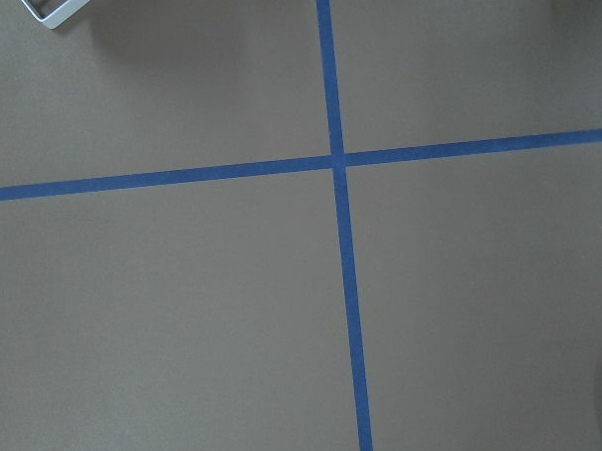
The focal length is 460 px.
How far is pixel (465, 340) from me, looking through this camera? 34.8 cm
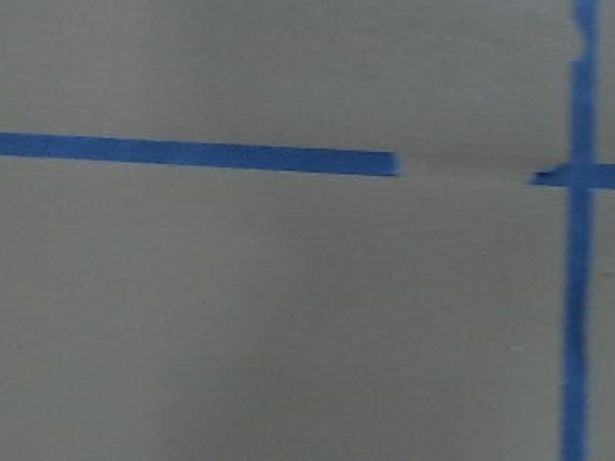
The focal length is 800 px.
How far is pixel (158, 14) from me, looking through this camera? 33.6 cm
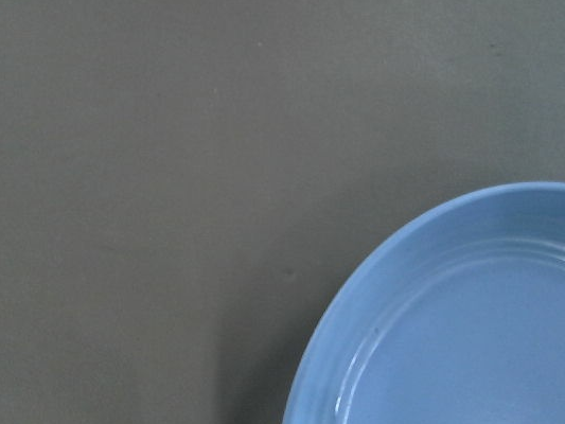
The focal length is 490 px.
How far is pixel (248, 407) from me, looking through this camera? 17.3 cm
